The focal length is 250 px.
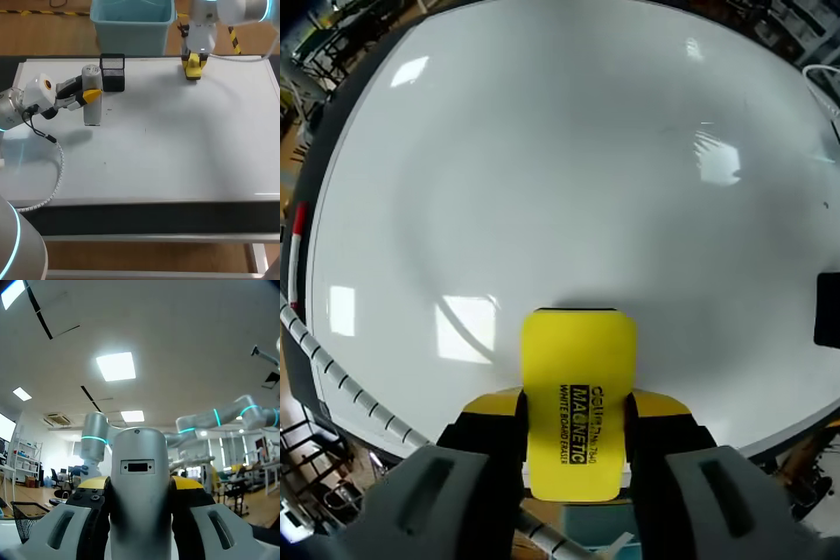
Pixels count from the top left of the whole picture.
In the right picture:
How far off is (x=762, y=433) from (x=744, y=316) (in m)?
0.124

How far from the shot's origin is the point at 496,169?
151 mm

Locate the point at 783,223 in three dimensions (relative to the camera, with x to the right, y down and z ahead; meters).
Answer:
(0.190, -0.051, 0.141)

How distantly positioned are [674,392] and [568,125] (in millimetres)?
199

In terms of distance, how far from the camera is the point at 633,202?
147mm

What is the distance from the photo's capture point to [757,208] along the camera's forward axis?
14.3cm

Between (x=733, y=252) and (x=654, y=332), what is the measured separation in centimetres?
8.2

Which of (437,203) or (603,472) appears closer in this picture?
(603,472)

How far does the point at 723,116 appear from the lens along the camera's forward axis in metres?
0.148

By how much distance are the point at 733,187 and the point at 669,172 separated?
5.7cm

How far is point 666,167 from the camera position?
0.483ft

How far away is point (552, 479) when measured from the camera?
91mm

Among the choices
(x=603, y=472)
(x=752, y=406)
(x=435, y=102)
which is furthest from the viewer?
(x=435, y=102)

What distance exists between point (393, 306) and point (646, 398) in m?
0.171

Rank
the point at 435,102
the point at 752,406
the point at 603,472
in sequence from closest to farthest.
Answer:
the point at 603,472
the point at 752,406
the point at 435,102

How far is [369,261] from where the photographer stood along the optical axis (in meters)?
0.152

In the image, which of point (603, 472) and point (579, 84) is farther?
point (579, 84)

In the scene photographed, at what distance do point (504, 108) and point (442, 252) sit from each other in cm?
12.0

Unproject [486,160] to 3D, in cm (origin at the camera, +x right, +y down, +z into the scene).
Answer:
(-5.2, -8.3, 15.2)

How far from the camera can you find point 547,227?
0.148 metres

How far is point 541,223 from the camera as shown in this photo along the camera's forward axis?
0.148 m

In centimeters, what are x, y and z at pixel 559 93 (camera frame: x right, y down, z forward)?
(-0.3, -14.7, 15.4)
